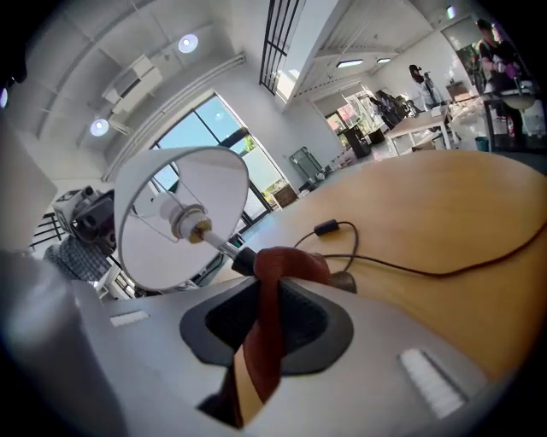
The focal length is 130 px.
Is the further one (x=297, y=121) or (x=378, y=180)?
(x=297, y=121)

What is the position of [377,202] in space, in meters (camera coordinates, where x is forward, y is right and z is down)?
(0.244, 0.240, -0.027)

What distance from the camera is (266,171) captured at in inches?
148.49

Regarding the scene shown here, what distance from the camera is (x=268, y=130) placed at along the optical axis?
10.819 feet

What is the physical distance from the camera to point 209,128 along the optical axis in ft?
10.859

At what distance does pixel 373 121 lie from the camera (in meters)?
3.745

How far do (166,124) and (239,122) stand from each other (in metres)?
2.367

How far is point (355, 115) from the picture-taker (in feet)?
12.056

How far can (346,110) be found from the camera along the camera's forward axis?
359.2 centimetres

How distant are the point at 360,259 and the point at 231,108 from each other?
176.77 inches

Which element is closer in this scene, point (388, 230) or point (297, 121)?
point (388, 230)

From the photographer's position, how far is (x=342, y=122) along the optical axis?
3.632m

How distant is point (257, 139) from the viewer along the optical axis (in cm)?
331.5

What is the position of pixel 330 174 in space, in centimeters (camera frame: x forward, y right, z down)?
(331.0, 162.8, -111.3)

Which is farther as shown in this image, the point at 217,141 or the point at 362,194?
the point at 217,141

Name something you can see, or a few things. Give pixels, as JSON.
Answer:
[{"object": "folded brown cloth", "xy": [272, 294]}]

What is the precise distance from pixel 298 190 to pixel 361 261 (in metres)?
3.670

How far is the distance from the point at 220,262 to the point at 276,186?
266.3 centimetres
